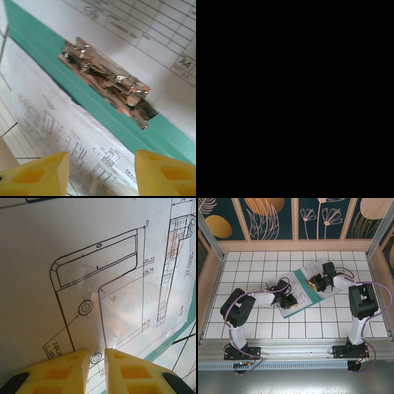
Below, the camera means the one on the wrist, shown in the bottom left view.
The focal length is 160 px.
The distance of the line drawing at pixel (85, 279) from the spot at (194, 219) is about 79 mm.
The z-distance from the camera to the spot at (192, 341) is 222 mm.
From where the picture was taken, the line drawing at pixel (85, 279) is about 65 mm away.
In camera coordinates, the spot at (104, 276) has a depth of 70 mm.
